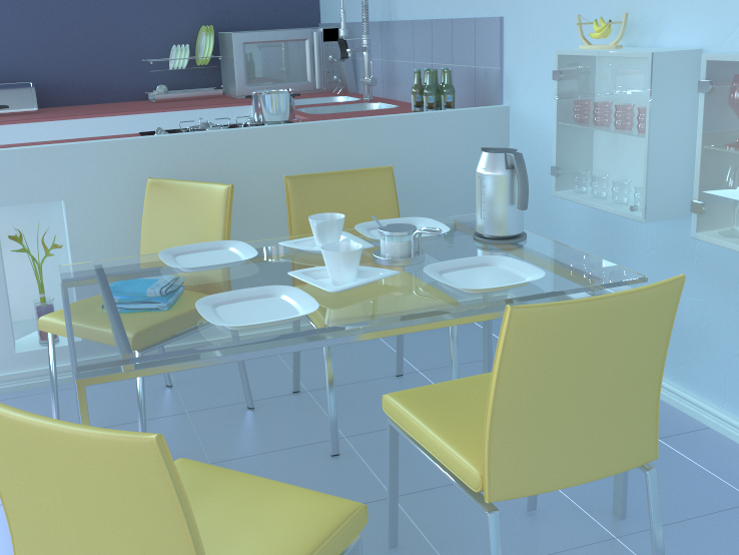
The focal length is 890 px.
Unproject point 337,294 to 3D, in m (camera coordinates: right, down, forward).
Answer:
(-0.07, 0.03, 1.86)

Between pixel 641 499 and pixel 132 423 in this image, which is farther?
pixel 132 423

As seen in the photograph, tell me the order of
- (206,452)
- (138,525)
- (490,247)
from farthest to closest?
(206,452)
(490,247)
(138,525)

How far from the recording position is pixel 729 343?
2432 millimetres

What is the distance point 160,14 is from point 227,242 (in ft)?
10.1

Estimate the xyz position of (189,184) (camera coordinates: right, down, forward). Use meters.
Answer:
(-0.54, -0.28, 2.63)

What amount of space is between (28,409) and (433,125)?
5.55ft

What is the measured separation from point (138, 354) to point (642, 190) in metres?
1.48

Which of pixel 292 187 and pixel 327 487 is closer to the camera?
pixel 327 487

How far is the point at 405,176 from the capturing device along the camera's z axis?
3241mm

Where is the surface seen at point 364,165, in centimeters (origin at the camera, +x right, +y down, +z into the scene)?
(-2, -40, 317)

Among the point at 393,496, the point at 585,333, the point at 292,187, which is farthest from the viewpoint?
the point at 292,187

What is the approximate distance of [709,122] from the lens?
85.0 inches

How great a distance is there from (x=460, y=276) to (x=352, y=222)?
2.72ft

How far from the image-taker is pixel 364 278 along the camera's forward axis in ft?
6.39

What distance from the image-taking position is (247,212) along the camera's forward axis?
10.0 feet

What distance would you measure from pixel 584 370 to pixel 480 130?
1.92 metres

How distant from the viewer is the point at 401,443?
8.15 ft

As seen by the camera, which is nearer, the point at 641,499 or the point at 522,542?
the point at 522,542

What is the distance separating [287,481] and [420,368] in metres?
0.83

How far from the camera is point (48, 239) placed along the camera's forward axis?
318cm

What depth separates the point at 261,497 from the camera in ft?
4.88

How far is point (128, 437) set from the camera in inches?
39.6
